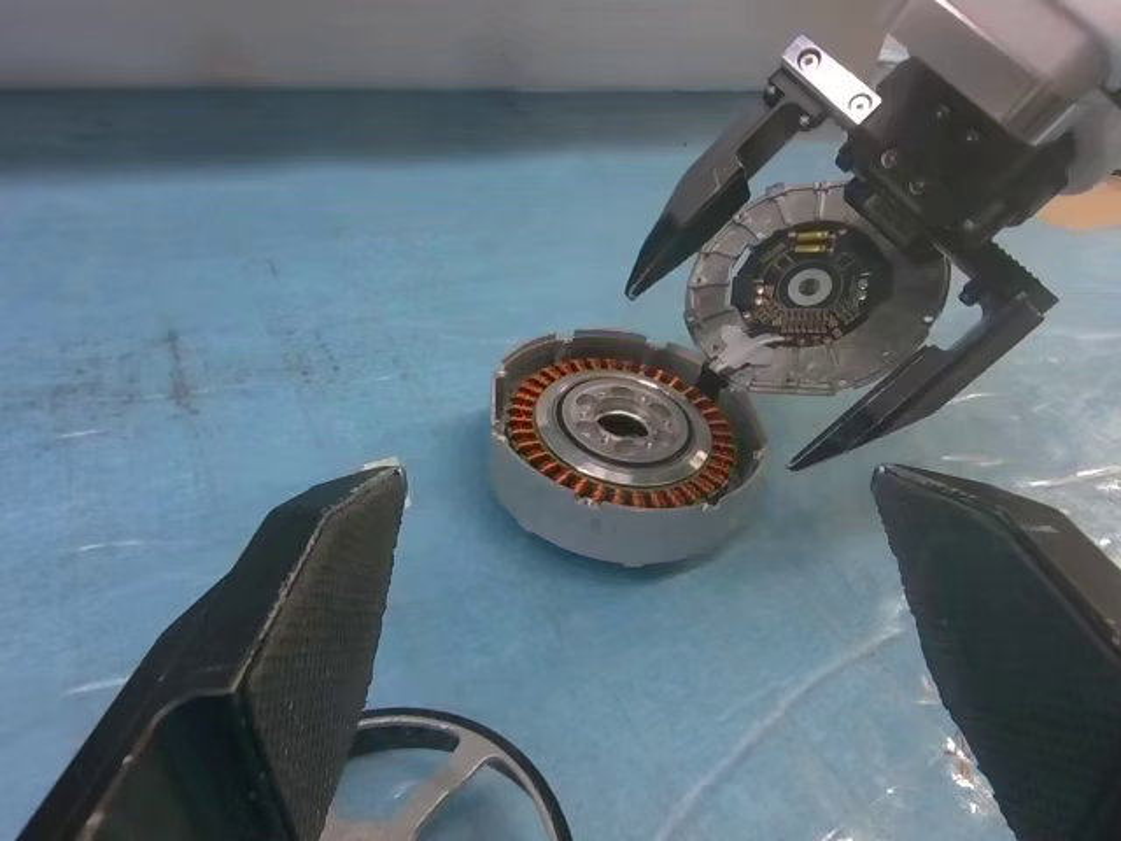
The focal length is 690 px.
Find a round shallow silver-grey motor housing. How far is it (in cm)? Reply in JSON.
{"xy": [627, 463], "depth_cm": 22.4}
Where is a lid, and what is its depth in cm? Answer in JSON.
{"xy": [803, 302], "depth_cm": 23.0}
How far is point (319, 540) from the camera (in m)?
0.075
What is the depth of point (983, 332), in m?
0.186
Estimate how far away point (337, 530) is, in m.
0.079
